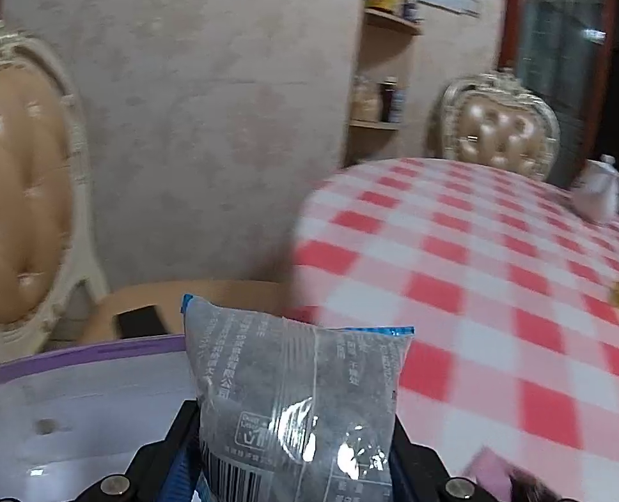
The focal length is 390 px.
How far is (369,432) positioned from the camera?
88 millimetres

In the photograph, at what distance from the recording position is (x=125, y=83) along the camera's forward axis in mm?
898

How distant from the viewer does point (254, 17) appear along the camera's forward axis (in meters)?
0.887

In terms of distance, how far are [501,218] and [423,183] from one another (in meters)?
0.159

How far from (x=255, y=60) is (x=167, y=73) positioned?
23.0 cm

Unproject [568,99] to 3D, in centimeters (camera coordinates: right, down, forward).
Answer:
(133.6, -83.8, 161.9)

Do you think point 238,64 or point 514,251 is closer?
point 514,251

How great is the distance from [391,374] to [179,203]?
1.072 meters

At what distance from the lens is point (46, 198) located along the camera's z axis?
0.492 m

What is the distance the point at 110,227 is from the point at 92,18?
62.3 centimetres

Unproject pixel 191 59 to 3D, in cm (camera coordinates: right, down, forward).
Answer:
(-29.2, -50.8, 90.9)

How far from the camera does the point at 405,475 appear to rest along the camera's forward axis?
78 mm

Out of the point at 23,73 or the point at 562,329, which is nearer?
the point at 562,329

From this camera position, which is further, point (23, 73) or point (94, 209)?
point (94, 209)

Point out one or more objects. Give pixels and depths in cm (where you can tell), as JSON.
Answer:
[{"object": "white teapot", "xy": [600, 194], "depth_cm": 69.9}, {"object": "grey see-through packet", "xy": [293, 392]}]

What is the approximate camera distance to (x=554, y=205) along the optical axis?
0.791m

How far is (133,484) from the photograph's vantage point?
0.223 ft

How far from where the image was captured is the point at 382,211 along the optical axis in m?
0.527
